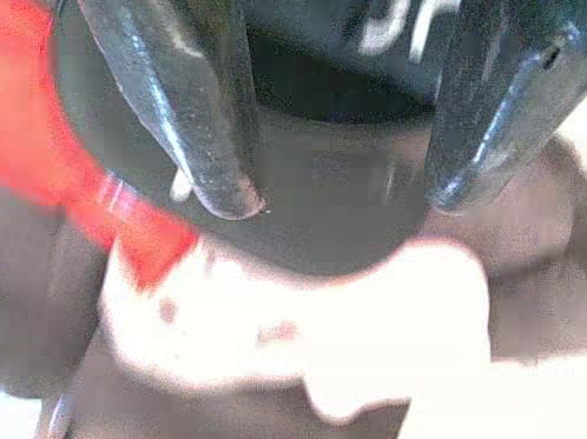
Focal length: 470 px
For this image, determine the depth of the spot at pixel column 223, row 137. Use a full sentence. Answer: Measured from the camera, the spot at pixel column 223, row 137 is 2.8 inches away.
Say which is more distant from the camera: the spot at pixel column 183, row 265 or the spot at pixel column 485, row 178. Use a full sentence. Answer: Of the two, the spot at pixel column 183, row 265 and the spot at pixel column 485, row 178, the farther is the spot at pixel column 183, row 265.
Which is closer to the camera if you compare the spot at pixel column 295, row 328 and the spot at pixel column 487, row 105? Use a full sentence. Answer: Of the spot at pixel column 295, row 328 and the spot at pixel column 487, row 105, the one in front from the camera's view is the spot at pixel column 487, row 105.
Camera-to-spot at pixel column 5, row 207 range? Use a full sentence. Answer: The depth of the spot at pixel column 5, row 207 is 34.0 inches.
